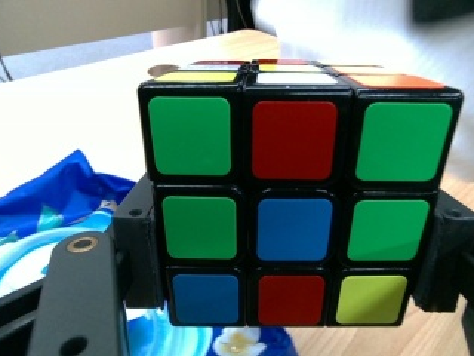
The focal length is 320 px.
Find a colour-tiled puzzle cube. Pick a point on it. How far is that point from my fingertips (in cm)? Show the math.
Where the fingertips would meet: at (272, 183), depth ≈ 11.2 cm
Colour-tiled puzzle cube: at (298, 146), depth ≈ 6.2 cm
Forward = object depth − fingertip depth = 6.2 − 11.2 = -5.0 cm
Right of the fingertips ≈ 0.1 cm
Down from the fingertips ≈ -0.8 cm
Straight-line distance = √(forward² + right² + down²) = √((-5.0)² + 0.1² + (-0.8)²) = 5.1 cm
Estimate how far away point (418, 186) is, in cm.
6.4
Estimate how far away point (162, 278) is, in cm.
7.6
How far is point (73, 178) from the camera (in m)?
0.211
